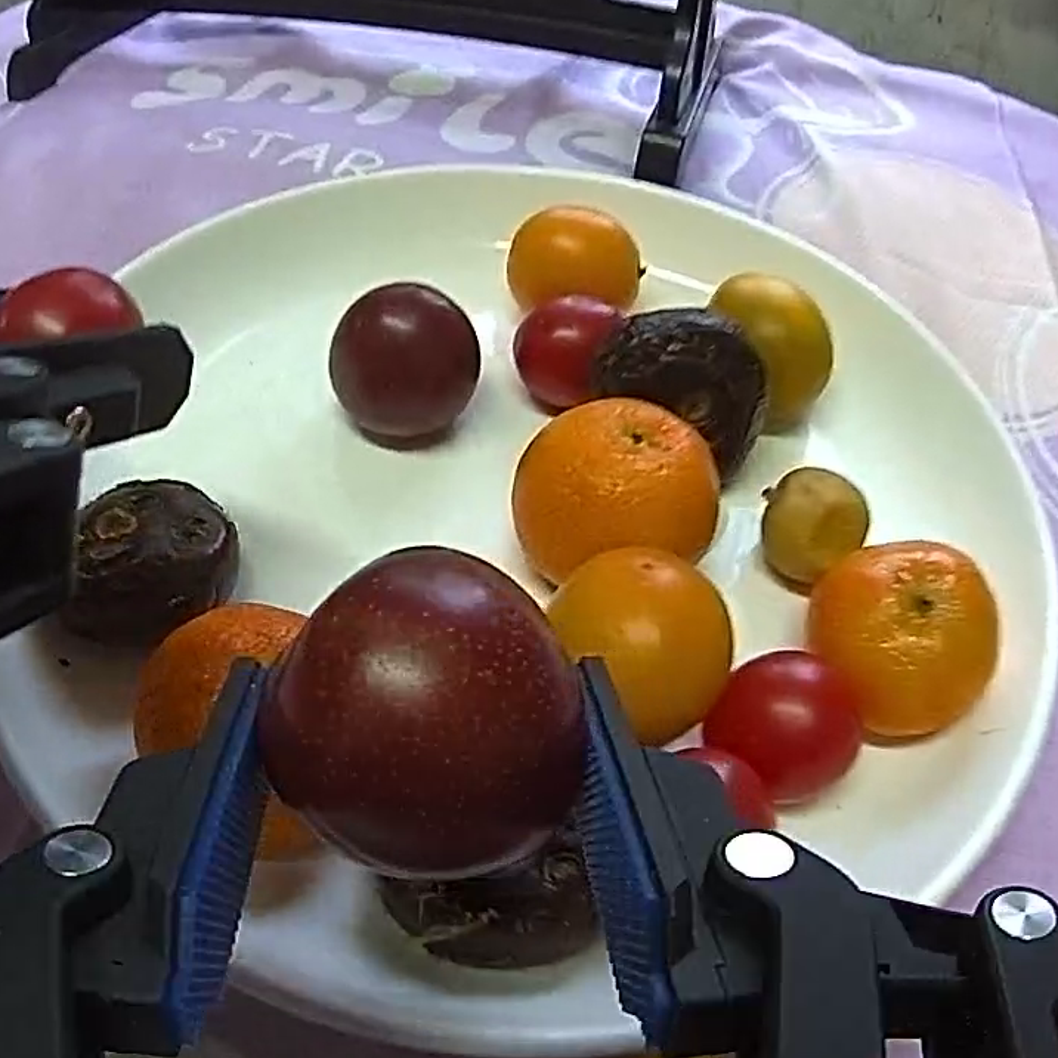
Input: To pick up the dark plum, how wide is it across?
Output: Approximately 3.8 centimeters.
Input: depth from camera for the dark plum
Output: Approximately 9.2 centimeters.
